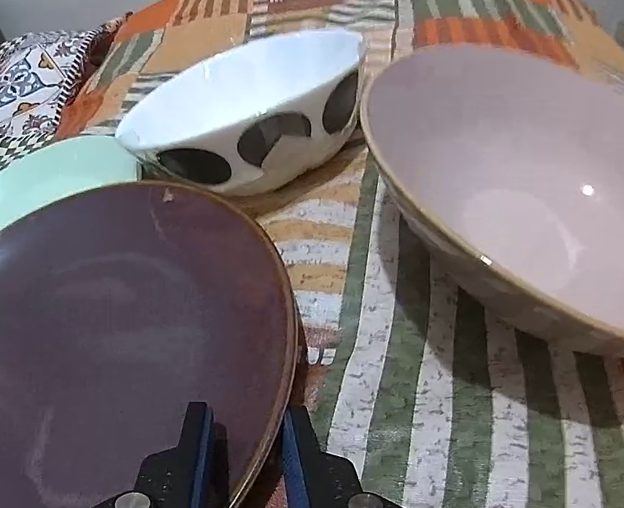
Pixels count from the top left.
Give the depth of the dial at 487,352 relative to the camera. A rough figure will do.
no dial visible
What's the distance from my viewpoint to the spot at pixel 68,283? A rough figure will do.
about 188 mm
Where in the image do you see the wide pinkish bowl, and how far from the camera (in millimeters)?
553,198, 191 mm
